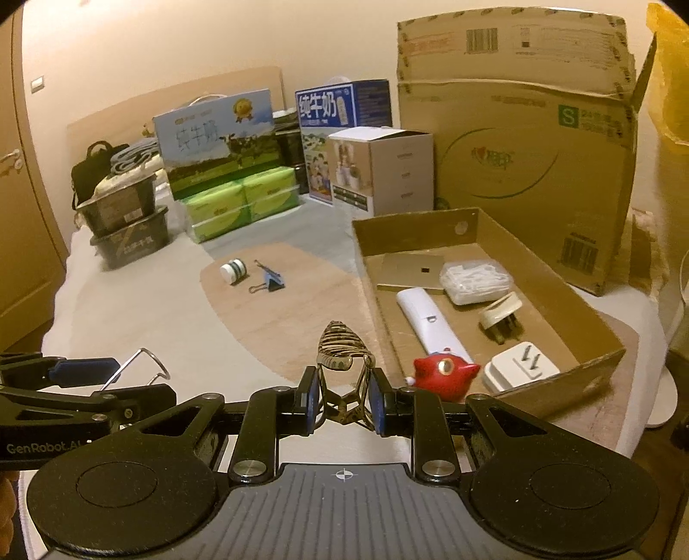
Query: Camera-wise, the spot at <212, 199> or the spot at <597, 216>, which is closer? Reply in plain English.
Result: Should be the spot at <597, 216>.
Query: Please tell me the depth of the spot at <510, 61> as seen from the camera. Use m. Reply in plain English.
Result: 0.304 m.
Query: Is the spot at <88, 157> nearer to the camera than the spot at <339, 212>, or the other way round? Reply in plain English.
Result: The closer one is the spot at <339, 212>.
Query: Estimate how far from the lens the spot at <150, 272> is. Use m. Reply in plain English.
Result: I'd estimate 0.559 m.
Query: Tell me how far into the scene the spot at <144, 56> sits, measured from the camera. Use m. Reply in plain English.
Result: Somewhere near 1.115 m.
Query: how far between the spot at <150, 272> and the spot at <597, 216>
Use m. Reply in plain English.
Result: Around 0.760 m.
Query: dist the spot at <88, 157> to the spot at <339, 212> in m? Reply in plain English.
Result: approx 1.484 m
